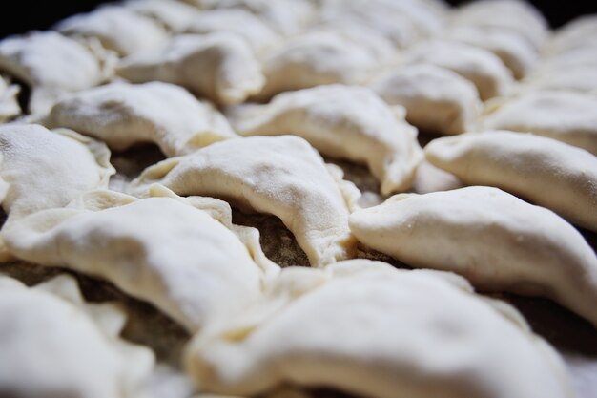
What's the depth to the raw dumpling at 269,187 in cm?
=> 25.2 cm
